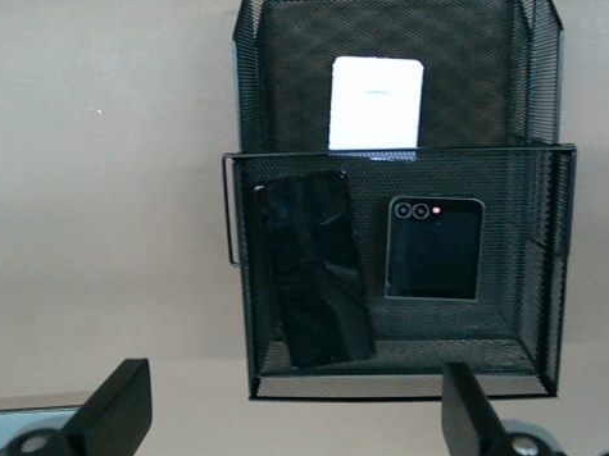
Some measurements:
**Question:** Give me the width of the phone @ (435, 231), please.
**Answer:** 0.070 meters

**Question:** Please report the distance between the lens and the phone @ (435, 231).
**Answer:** 0.378 meters

